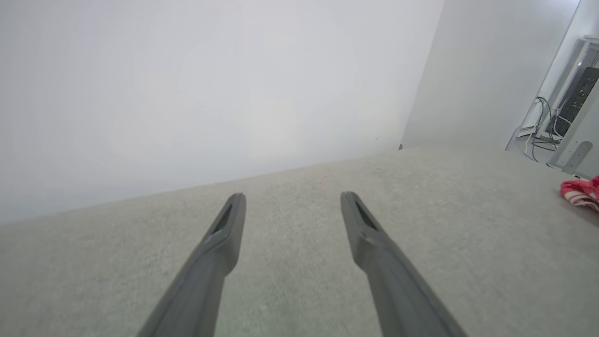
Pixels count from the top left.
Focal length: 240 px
the white wall at (x=202, y=92) vs the surface at (x=328, y=314), which is further away
A. the white wall at (x=202, y=92)
B. the surface at (x=328, y=314)
Answer: A
What's the spatial distance between the surface at (x=485, y=166) and the white wall at (x=202, y=92)?
A. 102 cm
B. 48 cm
Answer: B
Nearer to camera: the surface at (x=122, y=244), or the surface at (x=110, y=204)?
A. the surface at (x=110, y=204)
B. the surface at (x=122, y=244)
Answer: B
What is the distance between the camera and the surface at (x=385, y=255)?
A. 3 cm
B. 7 cm
Answer: B
The surface at (x=327, y=316) or the surface at (x=201, y=148): which one is nearer the camera?
A. the surface at (x=327, y=316)
B. the surface at (x=201, y=148)
Answer: A
Along the viewing direction, how far away is the surface at (x=485, y=166)?
A. 60 cm
B. 38 cm
C. 147 cm
D. 94 cm
Answer: B
